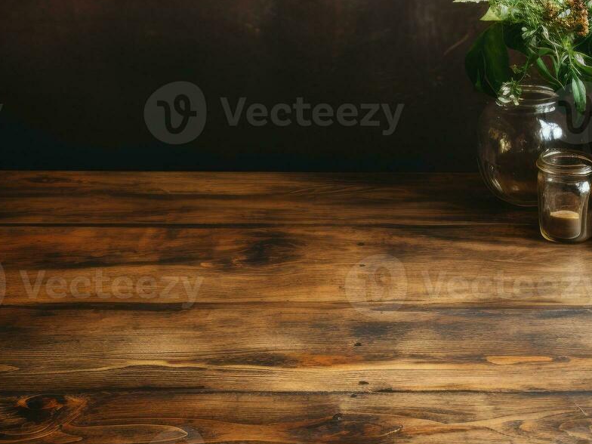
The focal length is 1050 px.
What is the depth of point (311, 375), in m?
1.03
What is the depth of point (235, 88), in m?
1.58
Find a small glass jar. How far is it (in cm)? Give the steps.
Pixel: (518, 140)
Endpoints: (498, 197), (538, 85)
Size in the image = √((538 - 498)² + (197 - 85)²) = 119 px
Real size ≈ 14.9 cm
Distance from the camera = focal length × real size / size in the image = 1050 × 14.9 / 119 = 131.5 cm
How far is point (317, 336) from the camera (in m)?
1.09
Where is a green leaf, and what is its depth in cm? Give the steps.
Pixel: (488, 61)
Endpoints: (486, 94), (491, 26)
Size in the image = √((491 - 486)² + (94 - 26)²) = 68 px
Real size ≈ 8.6 cm
Distance from the camera = focal length × real size / size in the image = 1050 × 8.6 / 68 = 132.8 cm
